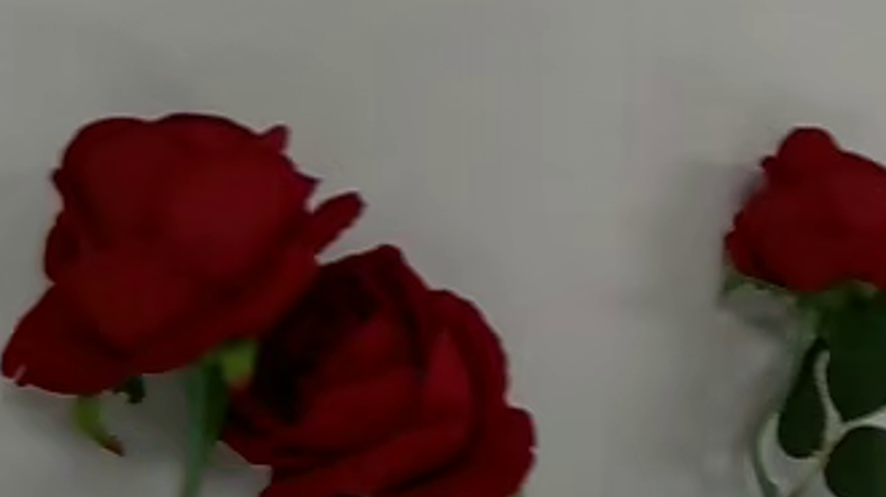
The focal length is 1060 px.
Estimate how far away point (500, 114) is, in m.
0.394
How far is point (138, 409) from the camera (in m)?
0.310
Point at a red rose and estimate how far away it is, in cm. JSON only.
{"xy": [382, 385], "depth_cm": 28.6}
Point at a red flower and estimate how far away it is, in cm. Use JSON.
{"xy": [812, 210], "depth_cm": 40.8}
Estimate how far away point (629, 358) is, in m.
0.410
